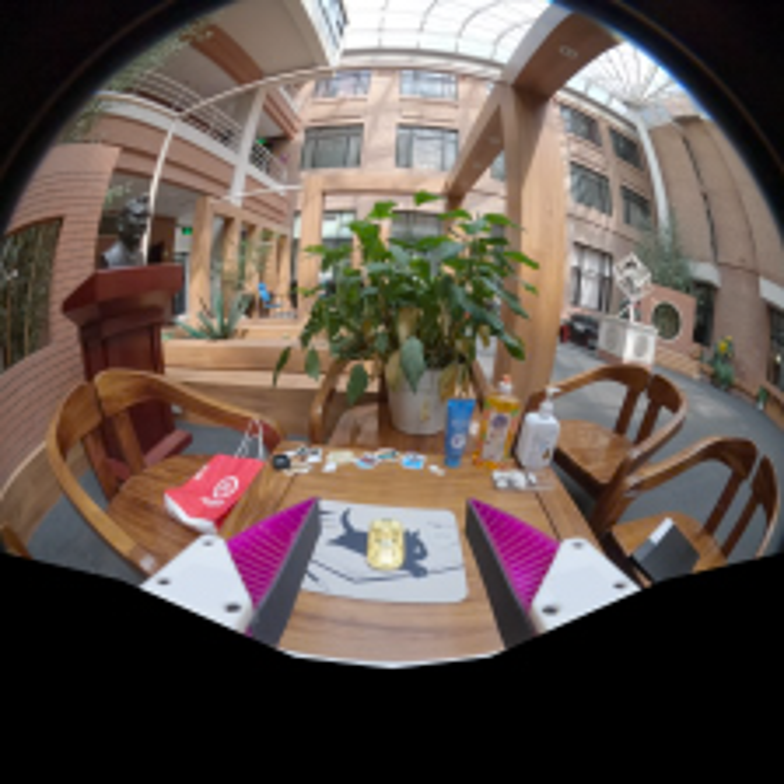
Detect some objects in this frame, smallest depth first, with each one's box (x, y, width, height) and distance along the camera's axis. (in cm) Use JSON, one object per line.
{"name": "orange liquid bottle", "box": [472, 374, 50, 95], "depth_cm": 62.7}
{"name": "red paper bag", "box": [164, 434, 102, 102], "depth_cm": 63.4}
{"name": "white pump bottle", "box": [514, 388, 46, 81], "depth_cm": 63.7}
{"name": "blue tube", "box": [444, 399, 32, 70], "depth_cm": 64.4}
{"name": "small sticker", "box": [402, 452, 22, 17], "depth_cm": 70.3}
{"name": "wooden chair", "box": [553, 364, 133, 136], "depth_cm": 104.4}
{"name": "wooden chair", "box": [308, 360, 182, 92], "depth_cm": 122.2}

